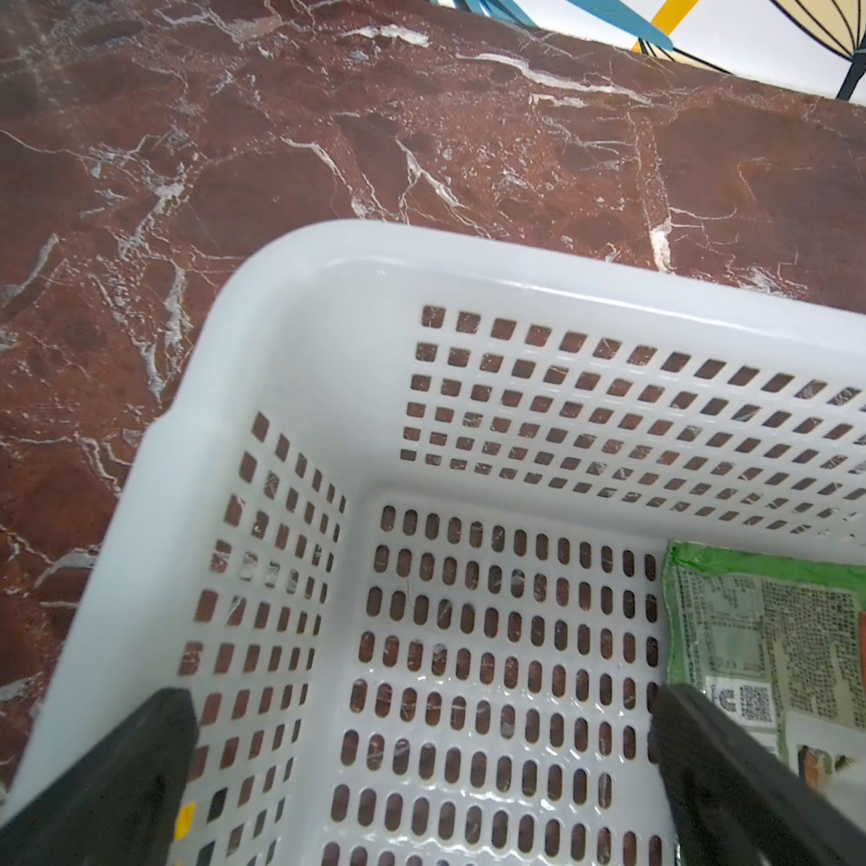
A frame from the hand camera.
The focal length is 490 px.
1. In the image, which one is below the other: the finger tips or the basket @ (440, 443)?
The finger tips.
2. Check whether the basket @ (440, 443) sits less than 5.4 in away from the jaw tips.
Yes.
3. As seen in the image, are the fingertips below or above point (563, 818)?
Above.
